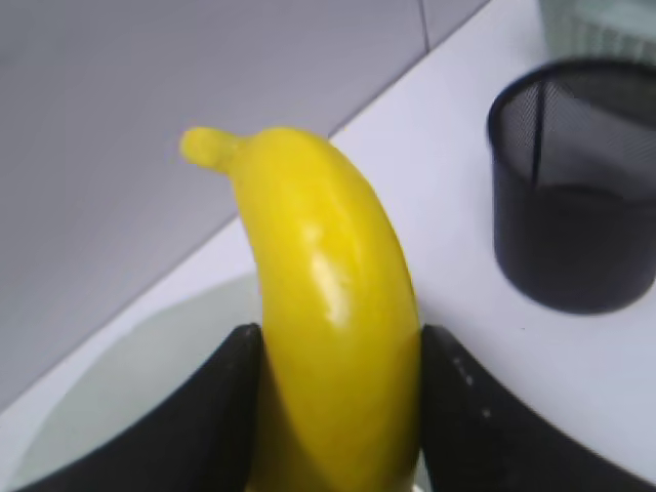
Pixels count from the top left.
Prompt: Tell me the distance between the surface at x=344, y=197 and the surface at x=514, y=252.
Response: Around 155mm, point to point.

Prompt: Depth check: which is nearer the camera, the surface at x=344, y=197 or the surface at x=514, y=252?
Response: Pretty sure it's the surface at x=344, y=197.

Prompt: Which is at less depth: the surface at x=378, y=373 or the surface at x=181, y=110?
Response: Going with the surface at x=378, y=373.

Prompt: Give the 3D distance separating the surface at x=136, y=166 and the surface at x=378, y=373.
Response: That's roughly 220mm.

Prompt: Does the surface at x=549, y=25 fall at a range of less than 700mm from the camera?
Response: Yes.

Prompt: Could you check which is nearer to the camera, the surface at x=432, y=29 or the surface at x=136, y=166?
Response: The closer one is the surface at x=136, y=166.

